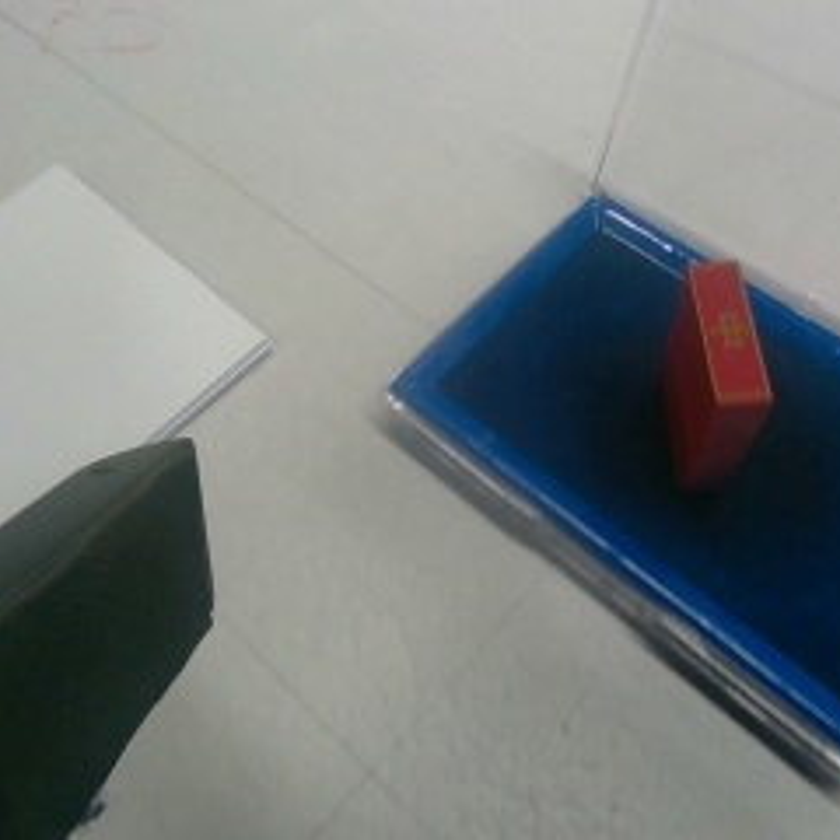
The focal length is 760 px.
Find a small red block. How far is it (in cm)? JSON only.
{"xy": [719, 372], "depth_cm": 13.8}
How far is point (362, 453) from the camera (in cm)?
19.8
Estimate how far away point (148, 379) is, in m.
0.208
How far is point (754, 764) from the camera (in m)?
0.160
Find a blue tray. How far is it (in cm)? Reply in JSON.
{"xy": [806, 540], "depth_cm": 16.6}
